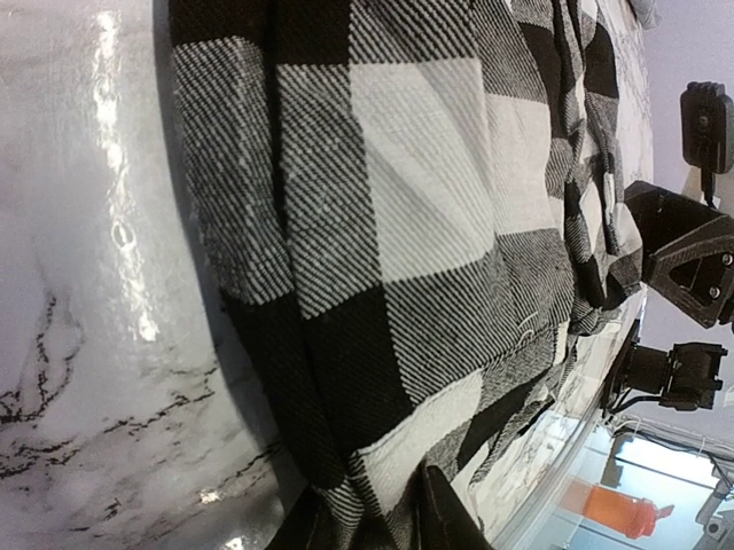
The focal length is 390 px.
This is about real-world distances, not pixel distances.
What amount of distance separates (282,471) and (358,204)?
6.5 cm

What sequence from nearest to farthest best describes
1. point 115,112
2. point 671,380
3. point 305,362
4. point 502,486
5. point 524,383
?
1. point 115,112
2. point 305,362
3. point 524,383
4. point 502,486
5. point 671,380

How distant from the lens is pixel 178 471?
6.6 centimetres

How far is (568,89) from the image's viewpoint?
0.124 meters

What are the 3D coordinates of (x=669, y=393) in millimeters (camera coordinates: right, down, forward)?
(380, 143, 385)

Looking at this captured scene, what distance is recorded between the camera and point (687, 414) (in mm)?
556

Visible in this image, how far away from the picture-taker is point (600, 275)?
0.149m

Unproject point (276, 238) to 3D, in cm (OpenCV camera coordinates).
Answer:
(-1.7, -0.8, 6.5)

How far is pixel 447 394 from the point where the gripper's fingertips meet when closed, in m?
0.031

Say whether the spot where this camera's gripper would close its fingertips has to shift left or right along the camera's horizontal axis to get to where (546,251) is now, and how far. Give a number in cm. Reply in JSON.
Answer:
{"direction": "right", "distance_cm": 5.6}

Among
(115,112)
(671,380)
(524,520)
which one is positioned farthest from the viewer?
(671,380)

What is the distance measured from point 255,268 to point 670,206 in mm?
258

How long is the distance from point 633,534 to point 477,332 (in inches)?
32.90

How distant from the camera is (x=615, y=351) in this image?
387 mm

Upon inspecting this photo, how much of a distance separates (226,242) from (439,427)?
7.0cm

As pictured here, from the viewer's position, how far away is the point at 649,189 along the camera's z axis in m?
0.209

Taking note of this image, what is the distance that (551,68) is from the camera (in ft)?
0.375

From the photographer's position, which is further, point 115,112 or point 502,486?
point 502,486

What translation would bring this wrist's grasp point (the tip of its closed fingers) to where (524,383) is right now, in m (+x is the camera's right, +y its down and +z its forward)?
(0.050, -0.019, 0.029)

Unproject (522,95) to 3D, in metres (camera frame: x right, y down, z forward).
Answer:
(0.043, -0.054, 0.098)

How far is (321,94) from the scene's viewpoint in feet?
0.200

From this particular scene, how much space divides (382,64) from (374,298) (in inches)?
1.75

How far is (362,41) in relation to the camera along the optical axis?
0.199 feet

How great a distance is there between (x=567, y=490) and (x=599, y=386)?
0.139m

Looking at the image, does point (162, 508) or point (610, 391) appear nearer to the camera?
point (162, 508)

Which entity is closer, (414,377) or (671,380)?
(414,377)

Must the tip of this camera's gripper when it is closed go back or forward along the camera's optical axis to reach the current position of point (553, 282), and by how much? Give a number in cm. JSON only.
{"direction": "forward", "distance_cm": 2.8}
